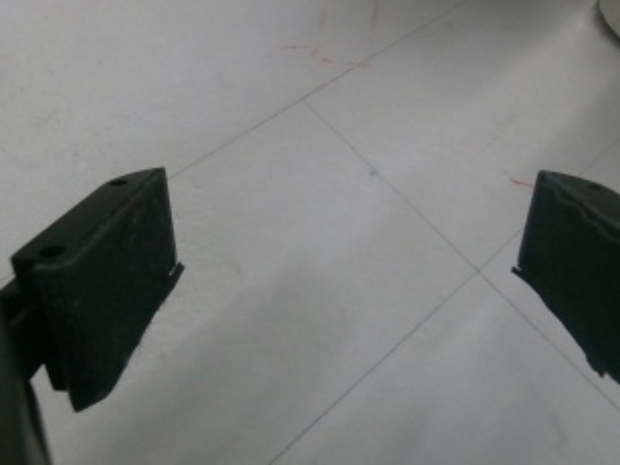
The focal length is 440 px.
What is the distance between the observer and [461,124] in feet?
0.559

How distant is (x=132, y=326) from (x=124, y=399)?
5.1 cm

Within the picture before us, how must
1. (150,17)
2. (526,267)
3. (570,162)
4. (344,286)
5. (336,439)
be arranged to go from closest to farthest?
(526,267) < (336,439) < (344,286) < (570,162) < (150,17)

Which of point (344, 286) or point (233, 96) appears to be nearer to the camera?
point (344, 286)

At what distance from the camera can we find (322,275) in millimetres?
139

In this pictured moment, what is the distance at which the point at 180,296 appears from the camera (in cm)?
13.4

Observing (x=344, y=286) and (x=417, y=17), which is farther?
(x=417, y=17)

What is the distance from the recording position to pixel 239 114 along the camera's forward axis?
0.546ft

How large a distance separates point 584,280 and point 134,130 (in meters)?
0.148

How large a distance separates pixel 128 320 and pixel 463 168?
128 millimetres

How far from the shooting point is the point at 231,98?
0.556 feet

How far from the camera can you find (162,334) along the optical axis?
128 millimetres

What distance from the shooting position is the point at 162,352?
0.126m

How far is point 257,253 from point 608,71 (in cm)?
17.2

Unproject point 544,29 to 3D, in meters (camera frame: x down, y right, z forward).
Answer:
(-0.093, 0.107, 0.197)

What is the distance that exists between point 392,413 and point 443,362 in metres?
0.022

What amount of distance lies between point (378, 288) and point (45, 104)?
13.9cm

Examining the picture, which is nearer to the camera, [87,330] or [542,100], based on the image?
[87,330]

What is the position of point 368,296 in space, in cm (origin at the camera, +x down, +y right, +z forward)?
(2.0, 1.8, 13.7)

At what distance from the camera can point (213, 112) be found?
0.166 m

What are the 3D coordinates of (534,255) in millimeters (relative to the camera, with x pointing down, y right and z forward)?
(5, 48, 92)

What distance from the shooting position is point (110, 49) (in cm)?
17.7

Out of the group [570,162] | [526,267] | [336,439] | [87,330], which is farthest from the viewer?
[570,162]
